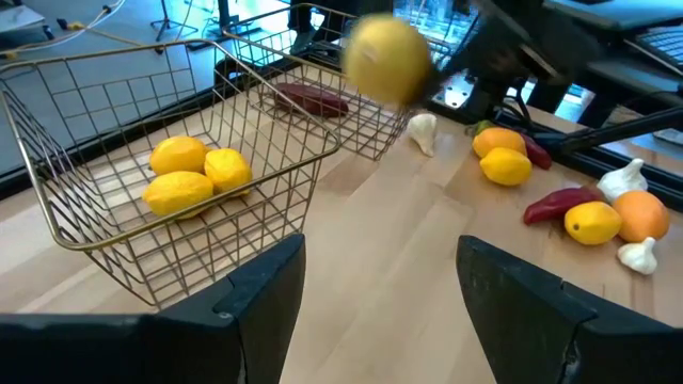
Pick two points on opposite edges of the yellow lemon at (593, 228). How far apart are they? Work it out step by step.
True size ≈ 5.1 cm
Edges: (593, 202), (593, 244)
Size in the image = 244 - 202 = 42 px
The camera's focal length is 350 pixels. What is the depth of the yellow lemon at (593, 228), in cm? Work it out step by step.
Depth = focal length · true size / size in the image = 350 · 5.1 / 42 = 42.5 cm
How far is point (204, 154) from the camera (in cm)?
41.4
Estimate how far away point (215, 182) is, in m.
0.387
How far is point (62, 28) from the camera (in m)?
2.511
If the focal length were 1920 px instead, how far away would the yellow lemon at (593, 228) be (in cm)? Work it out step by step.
Depth = focal length · true size / size in the image = 1920 · 5.1 / 42 = 233.1 cm
